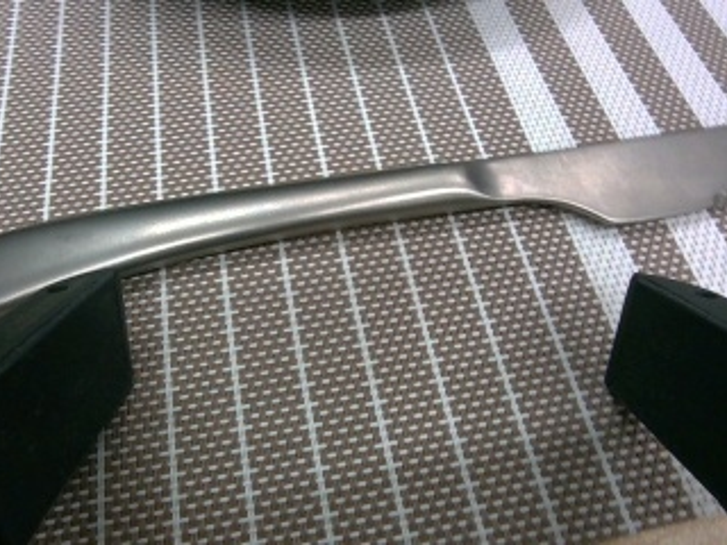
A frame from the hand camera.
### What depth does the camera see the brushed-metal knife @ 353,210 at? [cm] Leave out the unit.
10.6

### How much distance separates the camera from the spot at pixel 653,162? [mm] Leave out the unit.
118

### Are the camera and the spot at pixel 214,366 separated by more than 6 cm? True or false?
True.

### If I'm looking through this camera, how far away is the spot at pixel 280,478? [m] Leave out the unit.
0.088

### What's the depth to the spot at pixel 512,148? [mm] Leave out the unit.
123

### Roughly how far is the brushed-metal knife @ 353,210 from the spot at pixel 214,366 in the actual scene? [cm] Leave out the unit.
4.3

